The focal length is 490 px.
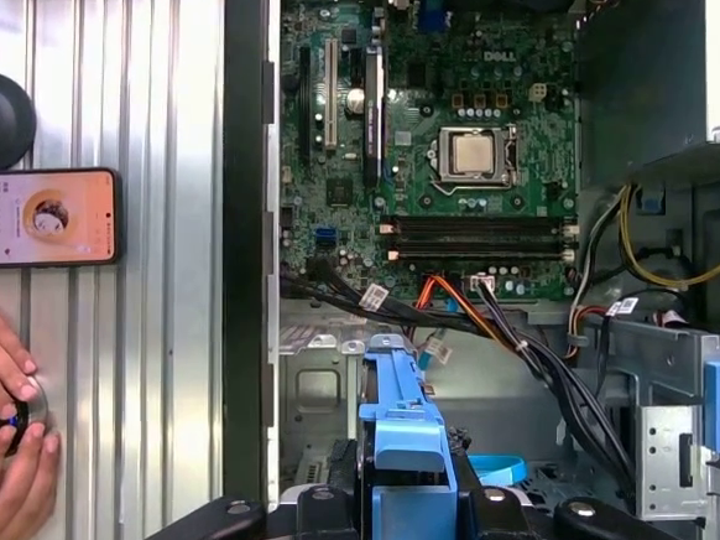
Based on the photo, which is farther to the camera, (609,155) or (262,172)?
(609,155)

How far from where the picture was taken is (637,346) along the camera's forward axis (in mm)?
315

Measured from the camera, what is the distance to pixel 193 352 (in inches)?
16.15

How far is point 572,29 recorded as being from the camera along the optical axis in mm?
402

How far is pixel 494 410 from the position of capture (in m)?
0.416

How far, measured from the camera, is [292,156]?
1.298 ft

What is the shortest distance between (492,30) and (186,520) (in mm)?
417

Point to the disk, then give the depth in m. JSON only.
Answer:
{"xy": [406, 430], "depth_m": 0.124}

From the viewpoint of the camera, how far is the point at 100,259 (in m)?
0.397

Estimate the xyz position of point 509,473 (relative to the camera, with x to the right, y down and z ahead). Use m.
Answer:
(0.071, 0.097, 0.232)

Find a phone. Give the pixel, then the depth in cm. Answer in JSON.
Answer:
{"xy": [46, 217], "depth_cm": 39.7}

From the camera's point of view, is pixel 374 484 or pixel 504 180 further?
pixel 504 180

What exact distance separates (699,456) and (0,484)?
0.465m

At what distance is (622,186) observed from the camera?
39.3 cm

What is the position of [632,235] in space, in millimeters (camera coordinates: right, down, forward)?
(233, -29, 411)

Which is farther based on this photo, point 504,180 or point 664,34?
point 504,180

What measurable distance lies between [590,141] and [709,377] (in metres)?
0.215

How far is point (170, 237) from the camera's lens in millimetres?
411

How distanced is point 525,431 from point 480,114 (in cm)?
26.9
